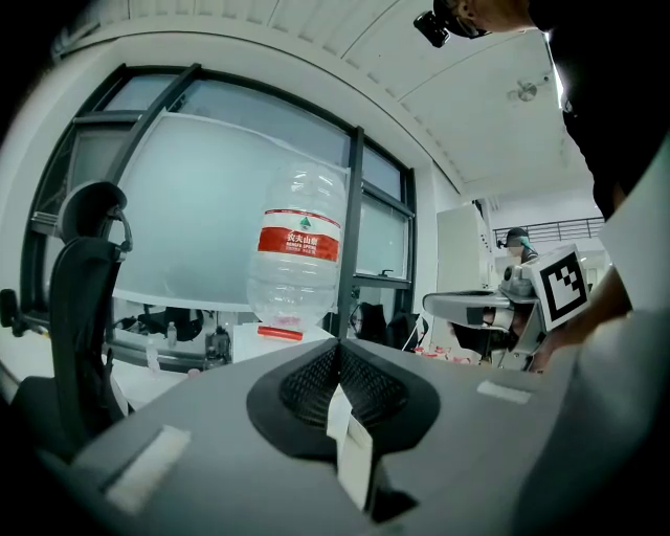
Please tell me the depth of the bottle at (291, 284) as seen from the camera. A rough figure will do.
13 in

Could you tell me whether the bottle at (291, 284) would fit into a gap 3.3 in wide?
no

